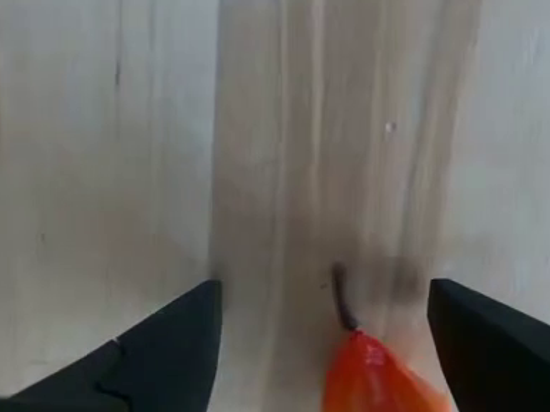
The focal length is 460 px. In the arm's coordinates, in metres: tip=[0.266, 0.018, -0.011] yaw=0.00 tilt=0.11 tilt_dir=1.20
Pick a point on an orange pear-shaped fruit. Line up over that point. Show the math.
Orange pear-shaped fruit: at (385, 409)
Spot straight below the gripper: (333, 290)
Offset right in the image ~ 0.009 m
Offset up in the image ~ -0.018 m
Image right, in the arm's axes = (cos(yaw), sin(yaw)) = (cos(0.00), sin(0.00)) = (1.000, 0.000)
Image up, in the arm's axes = (-sin(yaw), cos(yaw)) = (0.000, 1.000)
Move = offset right * image right + offset up * image up = 0.009 * (1.000, 0.000) + (-0.018) * (0.000, 1.000) = (0.009, -0.018) m
Target = tip + move = (0.266, 0.018) + (0.009, -0.018) = (0.275, 0.000) m
Length of the move = sqrt(0.009**2 + (-0.018)**2) = 0.02012 m
Lined up before the move (within 0.02 m)? 0.02012 >= 0.02, so no
